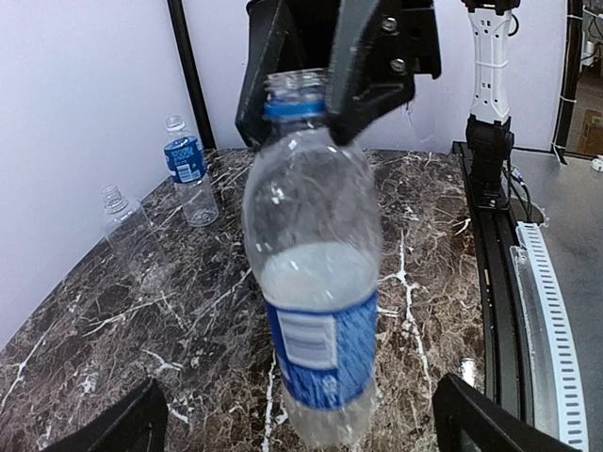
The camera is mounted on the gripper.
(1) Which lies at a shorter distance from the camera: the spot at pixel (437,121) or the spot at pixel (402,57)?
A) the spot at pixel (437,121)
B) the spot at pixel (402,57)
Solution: B
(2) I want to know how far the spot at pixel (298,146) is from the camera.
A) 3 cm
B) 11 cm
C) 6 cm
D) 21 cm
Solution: B
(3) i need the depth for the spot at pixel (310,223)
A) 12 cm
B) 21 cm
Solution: A
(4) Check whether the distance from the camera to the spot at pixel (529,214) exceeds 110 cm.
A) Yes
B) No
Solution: B
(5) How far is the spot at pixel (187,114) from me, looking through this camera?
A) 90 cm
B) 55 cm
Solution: A
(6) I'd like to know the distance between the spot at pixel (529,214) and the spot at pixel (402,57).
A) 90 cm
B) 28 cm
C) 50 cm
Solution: C
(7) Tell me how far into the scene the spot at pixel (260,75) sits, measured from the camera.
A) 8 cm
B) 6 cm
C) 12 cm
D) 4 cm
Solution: C
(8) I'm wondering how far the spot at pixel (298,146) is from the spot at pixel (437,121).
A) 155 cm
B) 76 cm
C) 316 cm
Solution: B
